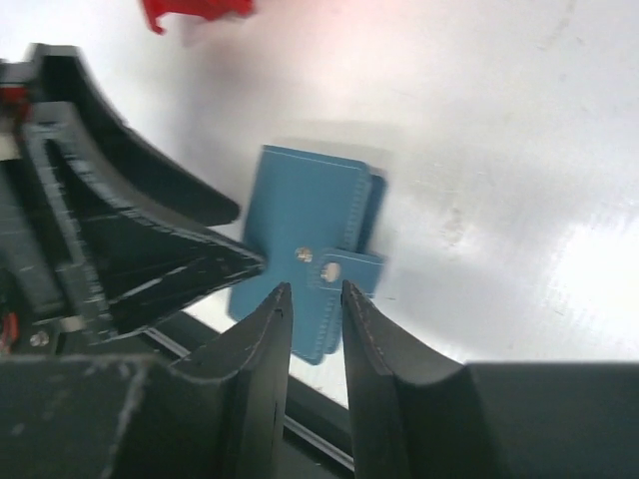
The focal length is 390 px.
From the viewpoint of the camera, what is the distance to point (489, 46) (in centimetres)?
18.8

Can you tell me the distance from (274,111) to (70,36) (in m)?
0.215

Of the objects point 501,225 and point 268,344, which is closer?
point 268,344

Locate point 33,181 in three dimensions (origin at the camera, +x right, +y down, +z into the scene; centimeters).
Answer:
(-10.5, -2.2, 14.0)

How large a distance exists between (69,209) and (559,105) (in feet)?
0.687

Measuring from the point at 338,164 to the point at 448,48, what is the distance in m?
0.079

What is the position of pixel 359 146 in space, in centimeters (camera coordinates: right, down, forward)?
(2.0, -5.5, 22.4)

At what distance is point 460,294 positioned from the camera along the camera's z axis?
0.203 meters

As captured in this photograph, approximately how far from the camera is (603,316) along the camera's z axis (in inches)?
7.00

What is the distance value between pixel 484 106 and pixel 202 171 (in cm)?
18.0

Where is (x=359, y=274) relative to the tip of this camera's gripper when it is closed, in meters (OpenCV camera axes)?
(0.020, 0.000, 0.057)

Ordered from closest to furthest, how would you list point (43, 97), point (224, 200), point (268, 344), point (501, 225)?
point (268, 344)
point (43, 97)
point (501, 225)
point (224, 200)

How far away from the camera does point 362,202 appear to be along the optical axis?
0.203 metres

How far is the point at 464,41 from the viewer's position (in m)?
0.194

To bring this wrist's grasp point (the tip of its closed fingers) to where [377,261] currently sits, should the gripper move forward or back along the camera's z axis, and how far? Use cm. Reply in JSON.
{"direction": "forward", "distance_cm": 5.6}

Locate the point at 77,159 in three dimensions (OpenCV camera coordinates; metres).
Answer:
(-0.087, -0.029, 0.137)

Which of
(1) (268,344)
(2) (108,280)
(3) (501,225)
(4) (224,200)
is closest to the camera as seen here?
(1) (268,344)

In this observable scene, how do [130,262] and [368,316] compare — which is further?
[130,262]

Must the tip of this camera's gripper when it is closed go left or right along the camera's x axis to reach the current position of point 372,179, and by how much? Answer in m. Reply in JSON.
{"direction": "right", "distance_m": 0.029}

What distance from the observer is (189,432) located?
0.150ft

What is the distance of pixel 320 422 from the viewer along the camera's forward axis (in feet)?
0.759

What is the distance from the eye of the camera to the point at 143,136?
0.290m

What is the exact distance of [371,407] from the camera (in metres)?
0.071

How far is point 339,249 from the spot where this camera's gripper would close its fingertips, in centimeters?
5.8

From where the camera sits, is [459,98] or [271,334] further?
[459,98]

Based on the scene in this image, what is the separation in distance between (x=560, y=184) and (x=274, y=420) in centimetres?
16.3

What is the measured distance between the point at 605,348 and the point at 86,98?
26.5 centimetres
